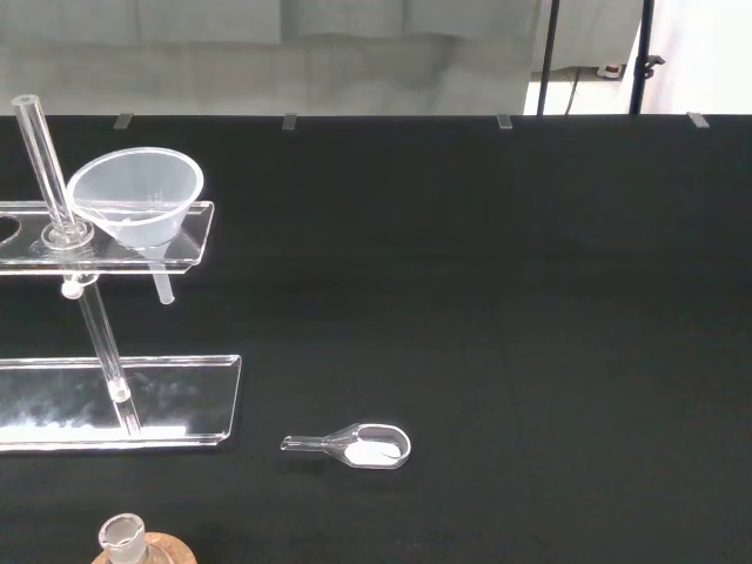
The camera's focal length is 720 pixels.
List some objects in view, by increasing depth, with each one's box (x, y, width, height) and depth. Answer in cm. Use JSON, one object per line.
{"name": "white plastic funnel", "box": [67, 147, 136, 156], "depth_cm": 53.1}
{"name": "clear plastic scoop", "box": [281, 424, 130, 45], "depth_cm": 59.3}
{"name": "clear acrylic funnel stand", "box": [0, 95, 241, 356], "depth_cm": 63.4}

